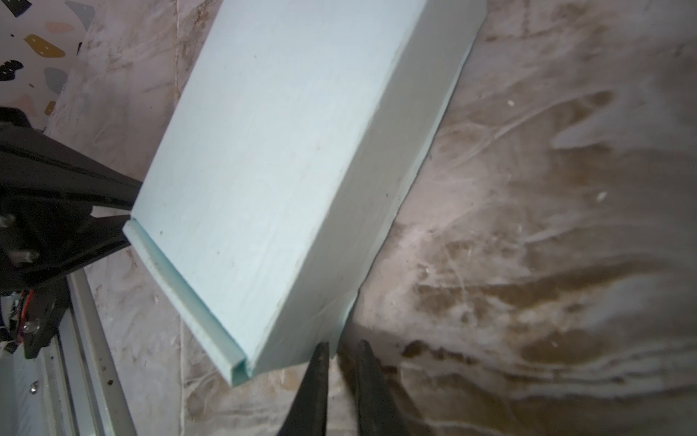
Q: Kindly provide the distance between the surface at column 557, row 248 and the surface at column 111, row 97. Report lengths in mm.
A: 413 millimeters.
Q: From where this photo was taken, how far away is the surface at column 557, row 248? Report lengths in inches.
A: 3.0 inches.
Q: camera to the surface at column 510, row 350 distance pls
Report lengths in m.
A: 0.077 meters.
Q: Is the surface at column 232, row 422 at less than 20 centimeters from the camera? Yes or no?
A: Yes.
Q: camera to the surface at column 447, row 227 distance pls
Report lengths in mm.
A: 92 millimeters.
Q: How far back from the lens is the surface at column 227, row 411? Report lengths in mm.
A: 124 millimeters.
